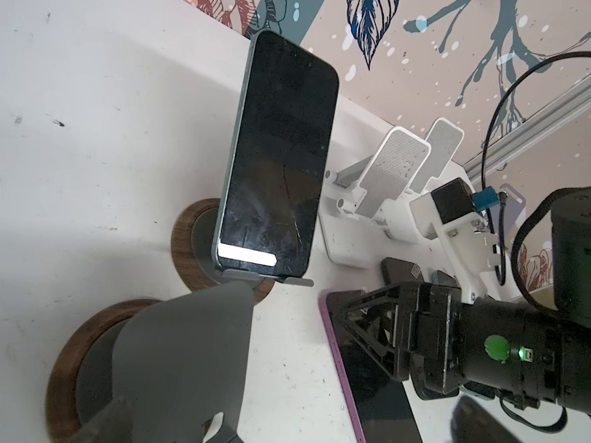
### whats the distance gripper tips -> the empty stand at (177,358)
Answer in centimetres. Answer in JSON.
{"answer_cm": 7.0}

